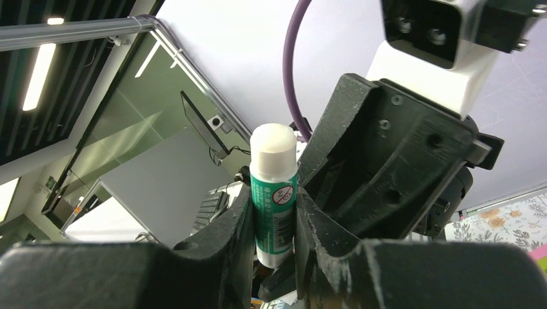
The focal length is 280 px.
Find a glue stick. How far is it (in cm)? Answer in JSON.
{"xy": [272, 167], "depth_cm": 10.5}
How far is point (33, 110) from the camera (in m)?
2.94
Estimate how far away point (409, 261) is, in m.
0.03
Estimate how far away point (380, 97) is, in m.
0.15
